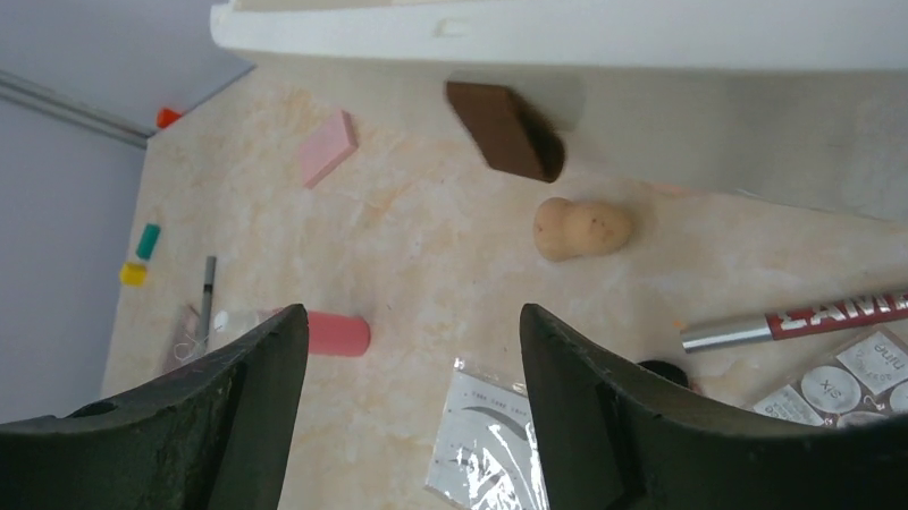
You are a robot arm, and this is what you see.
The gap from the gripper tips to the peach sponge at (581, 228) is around sixteen centimetres.
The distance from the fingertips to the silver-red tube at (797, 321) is nineteen centimetres.
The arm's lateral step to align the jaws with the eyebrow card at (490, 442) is five centimetres to the right.
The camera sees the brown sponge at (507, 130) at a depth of twelve centimetres.
